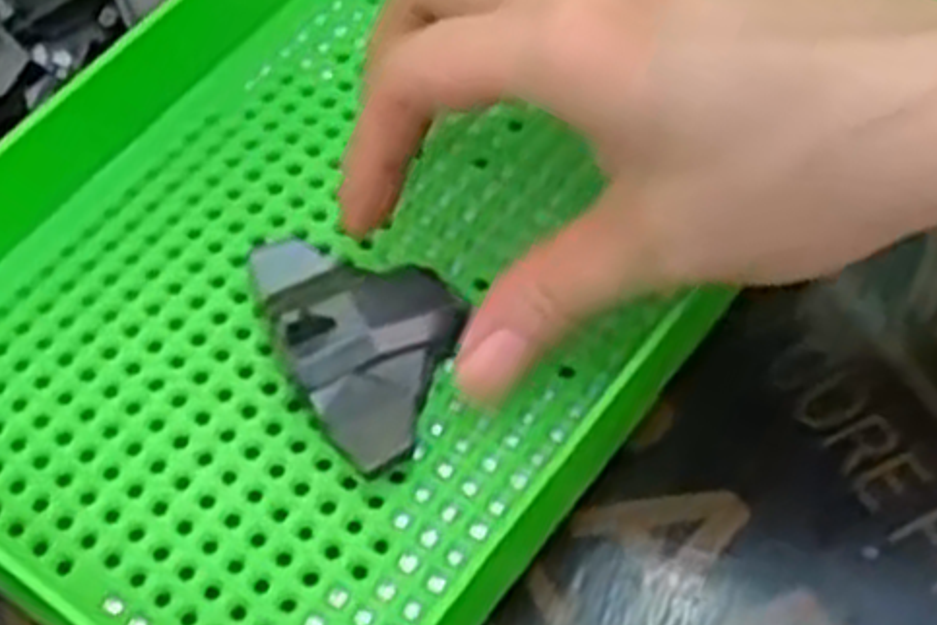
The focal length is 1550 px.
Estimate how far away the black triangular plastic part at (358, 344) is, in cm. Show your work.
Edges: (358, 267), (359, 472)
Actual size ≈ 4.4 cm
Apparent size = √((359 - 358)² + (472 - 267)²) = 205 px
Depth = focal length · actual size / apparent size = 1550 · 4.4 / 205 = 33.3 cm
